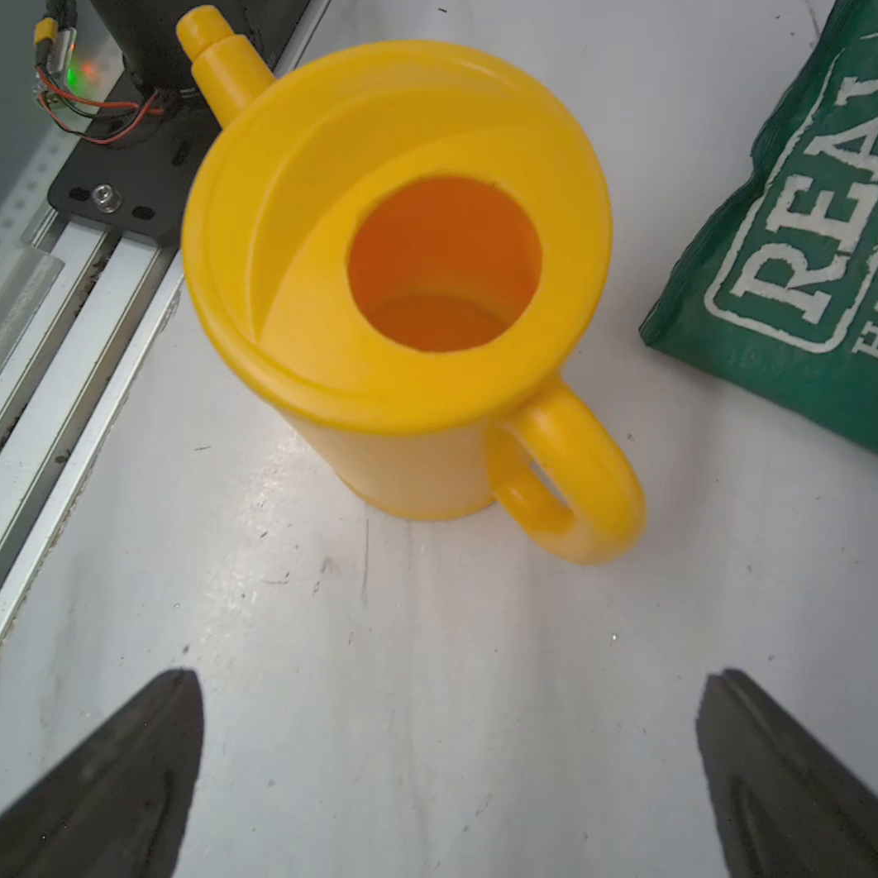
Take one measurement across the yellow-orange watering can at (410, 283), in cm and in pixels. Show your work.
True size ≈ 8.5 cm
Edge pixels: (197, 308), (608, 260)
Apparent size = √((608 - 197)² + (308 - 260)²) = 414 px
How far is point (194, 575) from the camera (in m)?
0.213
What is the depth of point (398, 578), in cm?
20.9
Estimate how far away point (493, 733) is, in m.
0.190
